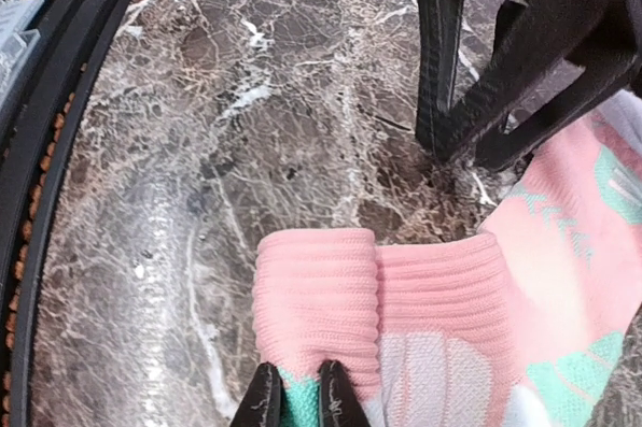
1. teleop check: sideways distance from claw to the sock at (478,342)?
Right by 57 millimeters
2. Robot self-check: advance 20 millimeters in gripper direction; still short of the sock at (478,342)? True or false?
False
